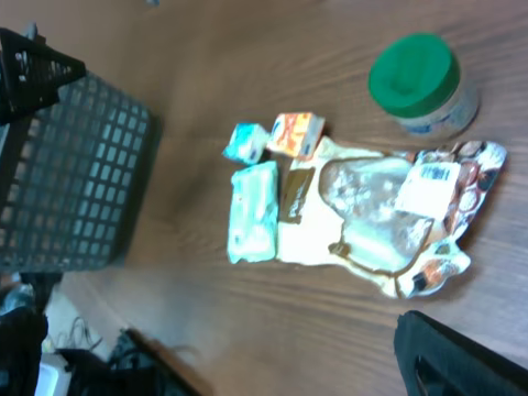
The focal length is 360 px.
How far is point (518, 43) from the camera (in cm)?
31.1
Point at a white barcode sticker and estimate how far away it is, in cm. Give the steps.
Location: (424, 198)
Endpoints: (419, 213), (434, 163)
Apparent size = sqrt((434 - 419)^2 + (213 - 163)^2) = 52 px
Physical size: about 4.7 cm
Distance from the camera = focal length * physical size / apparent size = 360 * 4.7 / 52 = 32.5 cm
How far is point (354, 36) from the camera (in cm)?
44.3
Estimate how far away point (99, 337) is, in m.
0.733
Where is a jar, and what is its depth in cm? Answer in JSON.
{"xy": [421, 88], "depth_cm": 27.8}
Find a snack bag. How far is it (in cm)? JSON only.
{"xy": [380, 207], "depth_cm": 33.7}
